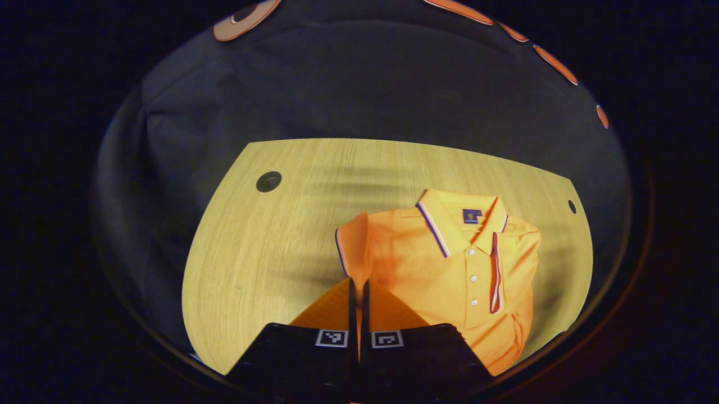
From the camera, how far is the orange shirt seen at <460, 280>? Looks like 20.4 cm.
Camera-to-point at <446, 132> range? The camera is 32.9 cm from the point at <446, 132>.
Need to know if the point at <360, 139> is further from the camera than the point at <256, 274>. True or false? True
